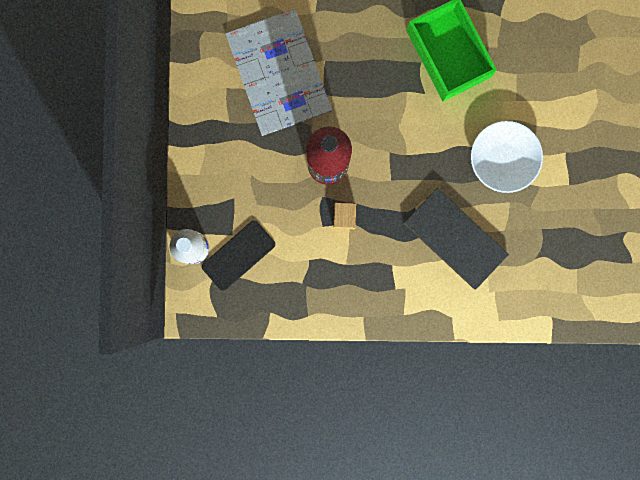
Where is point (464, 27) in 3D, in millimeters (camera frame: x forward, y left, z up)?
(2077, -310, 456)

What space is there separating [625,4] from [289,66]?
0.74 metres

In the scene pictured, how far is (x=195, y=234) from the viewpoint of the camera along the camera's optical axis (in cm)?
197.0

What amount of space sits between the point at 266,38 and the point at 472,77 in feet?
1.48

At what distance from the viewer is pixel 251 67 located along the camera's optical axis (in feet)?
6.83

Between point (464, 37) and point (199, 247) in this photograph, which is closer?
point (199, 247)

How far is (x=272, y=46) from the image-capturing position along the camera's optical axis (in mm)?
2084

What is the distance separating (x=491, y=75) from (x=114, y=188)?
2.755 feet

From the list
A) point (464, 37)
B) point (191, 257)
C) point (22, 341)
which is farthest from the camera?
point (22, 341)

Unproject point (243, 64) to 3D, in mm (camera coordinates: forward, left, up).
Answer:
(2082, 164, 377)

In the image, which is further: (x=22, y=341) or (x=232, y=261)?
(x=22, y=341)

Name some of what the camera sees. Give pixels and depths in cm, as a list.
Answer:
- box [456,239]: 205.1 cm
- bowl [506,156]: 208.1 cm

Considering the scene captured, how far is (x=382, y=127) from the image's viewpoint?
2.09 meters

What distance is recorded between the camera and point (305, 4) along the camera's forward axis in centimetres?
210.1

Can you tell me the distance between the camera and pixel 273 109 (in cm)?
207.7

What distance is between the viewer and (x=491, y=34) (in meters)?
2.10

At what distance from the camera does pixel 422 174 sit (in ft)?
6.84

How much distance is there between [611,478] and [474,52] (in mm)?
1289
